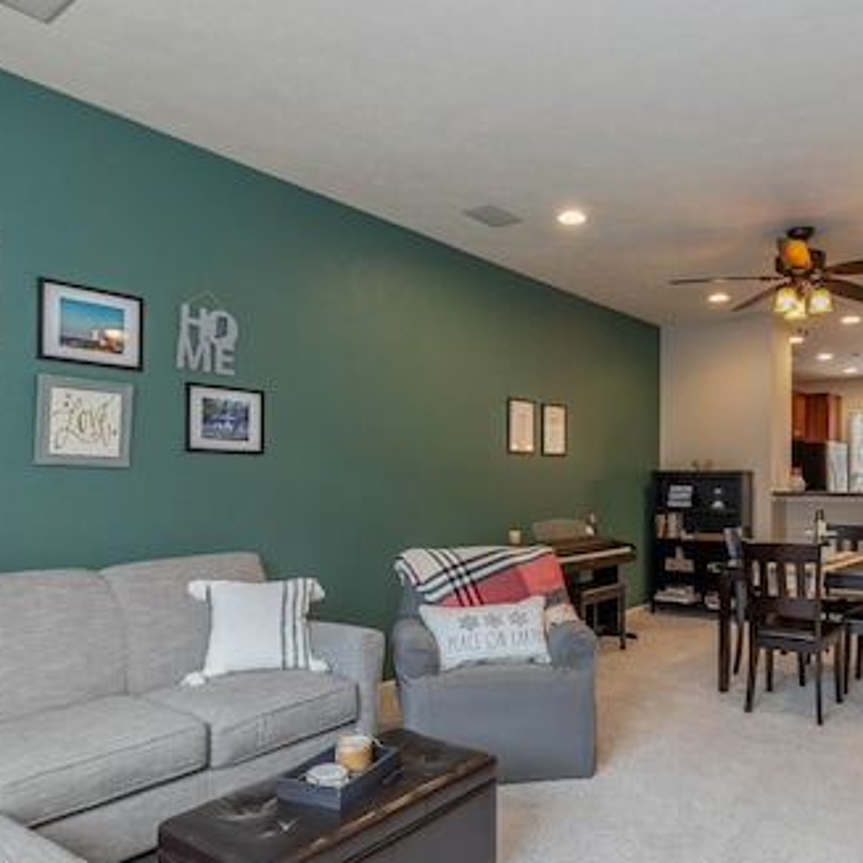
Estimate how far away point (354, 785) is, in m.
1.975
